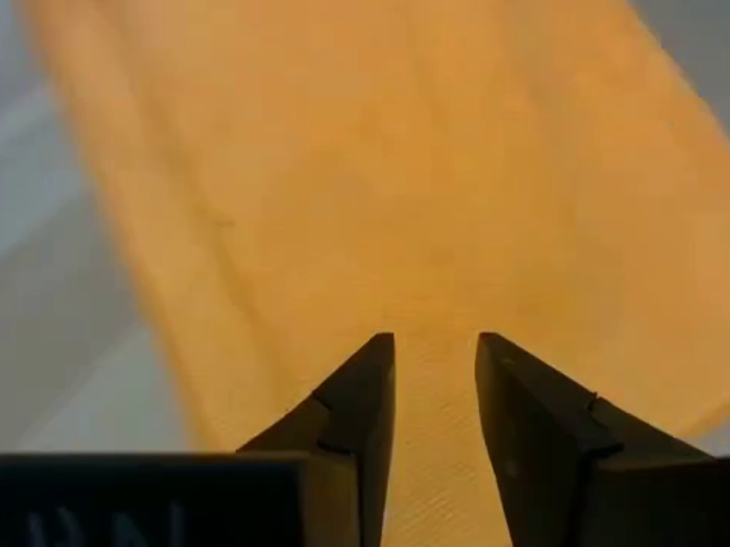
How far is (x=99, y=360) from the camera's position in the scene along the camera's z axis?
0.149 m

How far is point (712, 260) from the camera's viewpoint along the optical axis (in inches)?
6.25

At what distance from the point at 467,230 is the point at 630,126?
73 mm

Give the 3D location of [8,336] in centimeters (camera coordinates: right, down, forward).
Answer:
(-10.6, 1.9, 14.9)

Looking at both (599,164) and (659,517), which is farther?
(599,164)

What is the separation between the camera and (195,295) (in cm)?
15.5

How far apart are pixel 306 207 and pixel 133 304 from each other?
6.2 cm

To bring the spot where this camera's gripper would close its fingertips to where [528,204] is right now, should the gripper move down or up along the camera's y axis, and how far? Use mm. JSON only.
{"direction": "up", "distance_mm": 43}

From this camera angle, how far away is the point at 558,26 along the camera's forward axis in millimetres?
182

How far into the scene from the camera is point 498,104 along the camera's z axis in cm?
17.3

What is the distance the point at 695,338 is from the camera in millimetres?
152

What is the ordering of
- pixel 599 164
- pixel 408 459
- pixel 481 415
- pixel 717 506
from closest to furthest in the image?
pixel 717 506 < pixel 481 415 < pixel 408 459 < pixel 599 164

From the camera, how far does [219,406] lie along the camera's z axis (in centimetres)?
14.6

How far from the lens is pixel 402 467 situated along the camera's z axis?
141 mm

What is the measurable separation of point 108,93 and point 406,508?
0.549 ft

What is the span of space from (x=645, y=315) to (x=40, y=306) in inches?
7.43

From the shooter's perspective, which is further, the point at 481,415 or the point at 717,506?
the point at 481,415

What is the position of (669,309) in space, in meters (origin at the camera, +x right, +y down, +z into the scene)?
(0.099, 0.012, 0.154)

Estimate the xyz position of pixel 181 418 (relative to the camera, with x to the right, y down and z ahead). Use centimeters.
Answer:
(-5.3, 4.2, 14.5)

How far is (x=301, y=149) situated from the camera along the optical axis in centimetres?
16.9

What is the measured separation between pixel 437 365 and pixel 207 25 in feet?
0.480

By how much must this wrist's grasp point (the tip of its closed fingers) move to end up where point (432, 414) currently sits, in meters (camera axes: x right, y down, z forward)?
(0.005, 0.022, 0.036)

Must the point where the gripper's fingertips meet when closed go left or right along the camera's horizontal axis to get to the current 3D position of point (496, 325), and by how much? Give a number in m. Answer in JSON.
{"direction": "right", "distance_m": 0.026}

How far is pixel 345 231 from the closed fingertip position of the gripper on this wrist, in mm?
65

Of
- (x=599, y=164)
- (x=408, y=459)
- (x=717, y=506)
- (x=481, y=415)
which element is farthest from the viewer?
(x=599, y=164)
